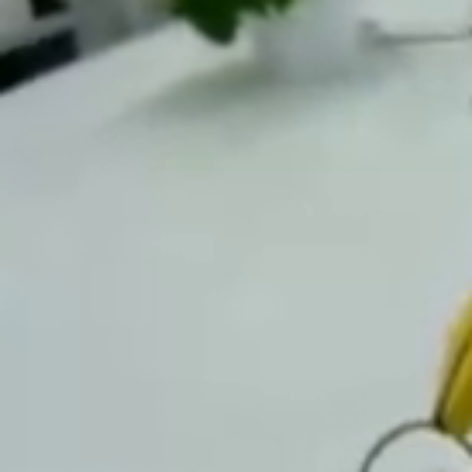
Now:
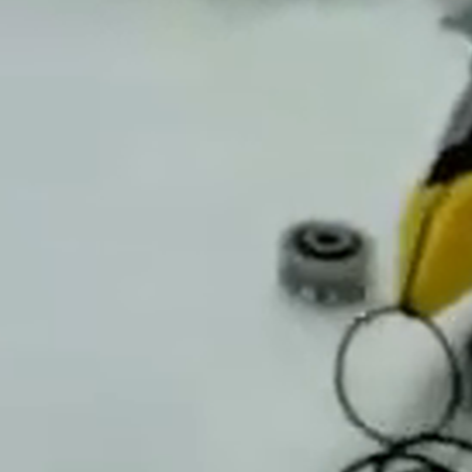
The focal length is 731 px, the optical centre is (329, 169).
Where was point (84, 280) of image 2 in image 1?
out of view
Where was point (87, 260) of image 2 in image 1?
out of view
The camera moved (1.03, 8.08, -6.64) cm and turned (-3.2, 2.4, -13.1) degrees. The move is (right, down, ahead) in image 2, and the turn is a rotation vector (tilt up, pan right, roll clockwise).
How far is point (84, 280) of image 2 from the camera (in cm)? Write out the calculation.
Match in image 1: out of view, so can't triangulate
Estimated depth: about 30.6 cm
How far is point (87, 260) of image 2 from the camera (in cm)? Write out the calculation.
Match in image 1: out of view, so can't triangulate
Estimated depth: about 32.1 cm
